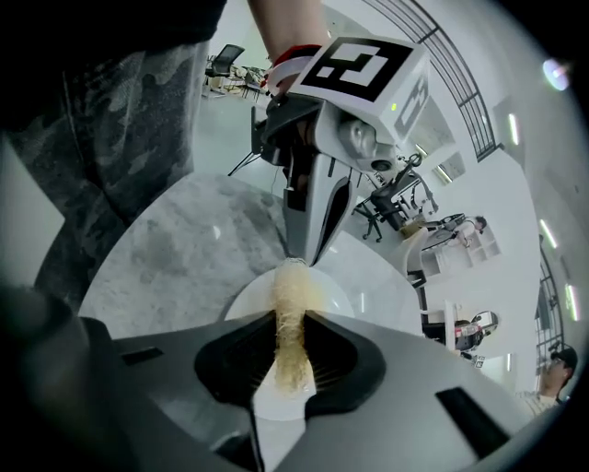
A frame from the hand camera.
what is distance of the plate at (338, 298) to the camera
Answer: Approximately 15.7 centimetres
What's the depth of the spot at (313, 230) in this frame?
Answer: Approximately 11.3 centimetres
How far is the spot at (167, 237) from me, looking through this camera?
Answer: Approximately 10.3 centimetres
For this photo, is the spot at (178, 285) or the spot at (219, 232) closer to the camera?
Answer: The spot at (178, 285)
